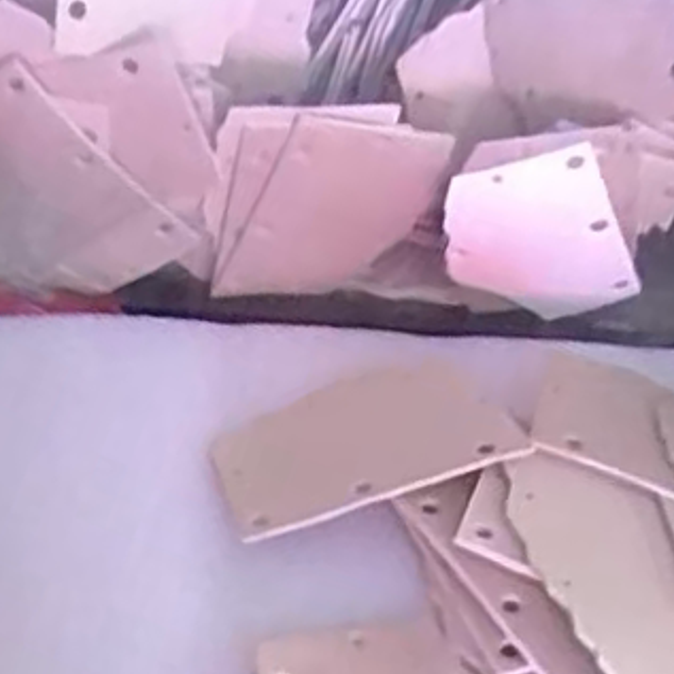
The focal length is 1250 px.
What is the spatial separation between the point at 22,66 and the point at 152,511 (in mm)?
134

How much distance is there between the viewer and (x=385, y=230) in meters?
0.415

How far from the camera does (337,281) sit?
435 mm

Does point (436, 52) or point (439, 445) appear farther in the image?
point (436, 52)

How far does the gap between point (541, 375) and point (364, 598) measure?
97mm

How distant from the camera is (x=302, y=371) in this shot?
0.398m

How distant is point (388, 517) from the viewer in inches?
13.91

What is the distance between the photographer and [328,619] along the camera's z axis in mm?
330

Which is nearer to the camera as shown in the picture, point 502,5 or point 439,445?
point 439,445

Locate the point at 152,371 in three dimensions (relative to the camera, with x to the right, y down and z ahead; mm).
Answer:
(-59, 11, 397)

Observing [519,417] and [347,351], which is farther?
[347,351]

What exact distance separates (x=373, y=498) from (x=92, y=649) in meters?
0.087

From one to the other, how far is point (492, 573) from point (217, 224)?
0.144 meters

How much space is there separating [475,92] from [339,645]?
0.606 ft

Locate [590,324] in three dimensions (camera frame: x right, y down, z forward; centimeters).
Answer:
(8.7, -0.4, 44.4)

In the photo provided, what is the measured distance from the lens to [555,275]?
1.380ft

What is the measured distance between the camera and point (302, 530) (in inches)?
13.65

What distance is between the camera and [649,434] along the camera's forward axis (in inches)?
14.63

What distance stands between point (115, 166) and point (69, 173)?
0.015 meters

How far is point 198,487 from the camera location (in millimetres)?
360

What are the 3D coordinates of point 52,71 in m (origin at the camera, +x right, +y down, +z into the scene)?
(-0.082, -0.077, 0.357)
